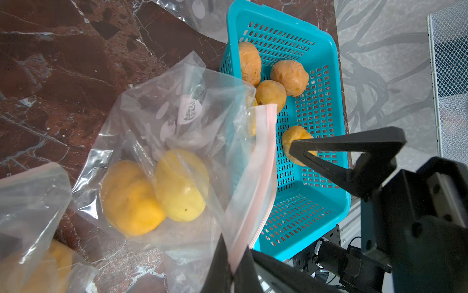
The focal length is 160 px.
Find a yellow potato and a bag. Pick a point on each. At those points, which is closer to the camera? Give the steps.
Yellow potato: pixel (288, 72), depth ≈ 33.8 cm
Bag: pixel (41, 266), depth ≈ 15.9 cm
Compare the depths: 15.9 < 33.8
Answer: bag
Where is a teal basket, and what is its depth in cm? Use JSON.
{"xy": [311, 206], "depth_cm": 35.6}
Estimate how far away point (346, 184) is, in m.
0.155
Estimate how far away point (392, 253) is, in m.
0.108
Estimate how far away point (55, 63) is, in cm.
20.1
